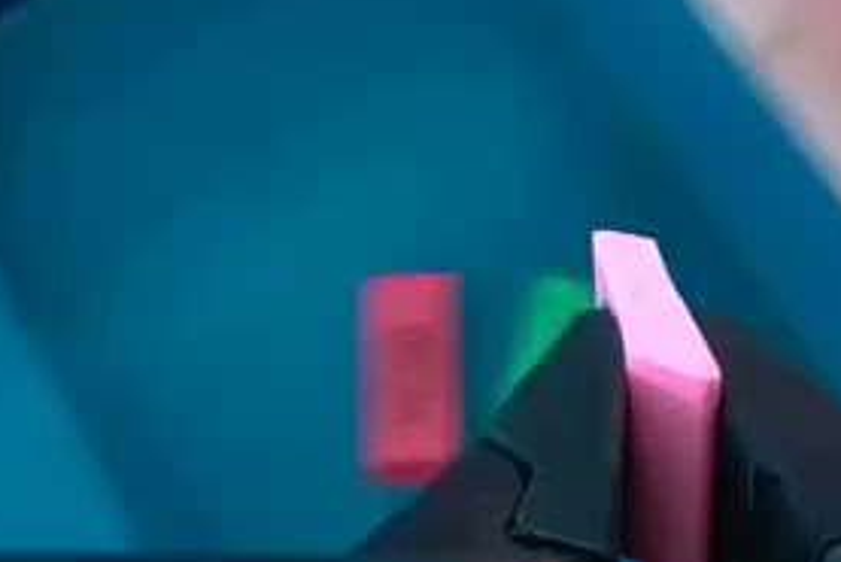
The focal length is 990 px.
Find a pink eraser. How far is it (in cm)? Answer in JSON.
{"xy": [411, 305], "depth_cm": 24.1}
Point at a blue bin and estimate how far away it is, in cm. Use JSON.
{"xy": [207, 34], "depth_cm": 26.3}
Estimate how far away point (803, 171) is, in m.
0.192
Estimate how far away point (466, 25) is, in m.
0.262
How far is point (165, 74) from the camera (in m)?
0.261
